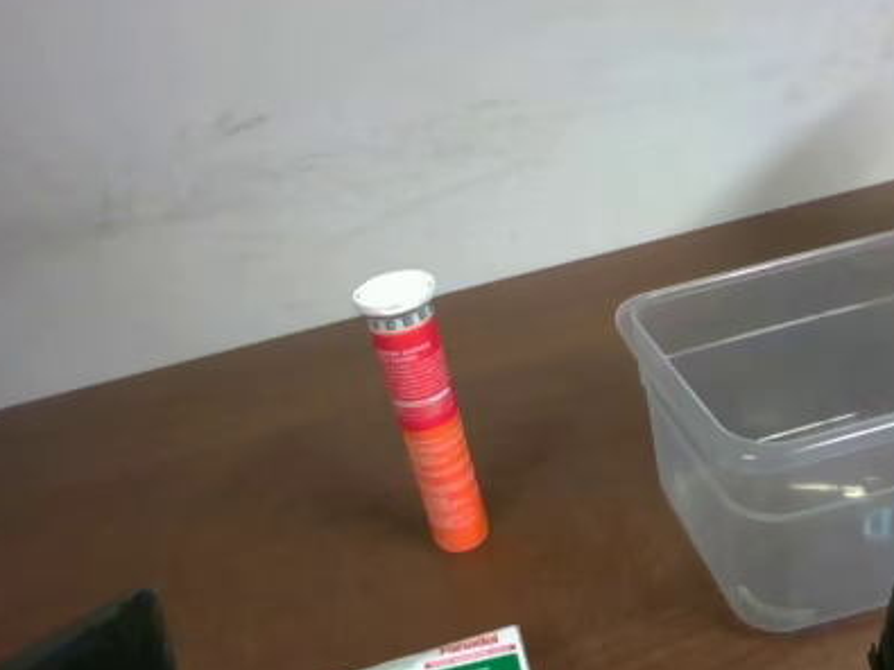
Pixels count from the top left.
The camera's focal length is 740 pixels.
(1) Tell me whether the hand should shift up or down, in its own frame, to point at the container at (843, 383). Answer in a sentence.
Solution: It's down.
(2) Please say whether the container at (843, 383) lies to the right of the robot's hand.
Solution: yes
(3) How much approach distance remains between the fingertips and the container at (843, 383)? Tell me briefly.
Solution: Around 271 millimeters forward.
